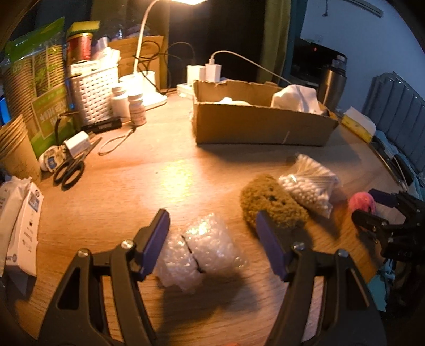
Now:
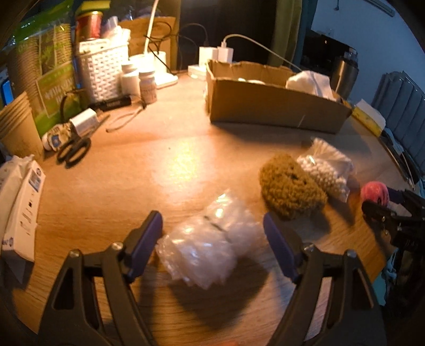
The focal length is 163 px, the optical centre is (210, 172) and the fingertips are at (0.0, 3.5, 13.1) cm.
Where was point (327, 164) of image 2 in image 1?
[309, 182]
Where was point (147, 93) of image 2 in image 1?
[136, 115]
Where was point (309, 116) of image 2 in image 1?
[294, 132]
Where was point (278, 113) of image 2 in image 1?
[262, 132]
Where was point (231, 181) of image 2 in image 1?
[213, 203]
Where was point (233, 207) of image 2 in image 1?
[216, 226]
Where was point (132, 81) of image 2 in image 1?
[122, 104]
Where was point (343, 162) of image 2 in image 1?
[327, 177]
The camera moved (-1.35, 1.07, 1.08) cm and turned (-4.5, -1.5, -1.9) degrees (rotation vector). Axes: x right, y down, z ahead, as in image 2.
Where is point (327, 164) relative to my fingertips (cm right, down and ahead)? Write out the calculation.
In image 1: (309, 182)
Lens distortion: too large to triangulate
Depth ≈ 14.1 cm
Right of the camera ≈ 12.5 cm
Down from the camera ≈ -0.8 cm
From the fingertips = (right, down, depth) − fingertips = (12.5, -0.8, 14.1) − (0.0, 3.5, 13.1) = (12.5, -4.3, 1.0) cm
Between the fingers? no
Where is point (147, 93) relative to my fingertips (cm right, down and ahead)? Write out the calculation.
In image 1: (136, 115)
Lens distortion: too large to triangulate
Depth ≈ 23.9 cm
Right of the camera ≈ -10.9 cm
Down from the camera ≈ -13.4 cm
From the fingertips = (right, down, depth) − fingertips = (-10.9, -13.4, 23.9) − (0.0, 3.5, 13.1) = (-10.9, -16.9, 10.8) cm
Between the fingers? no
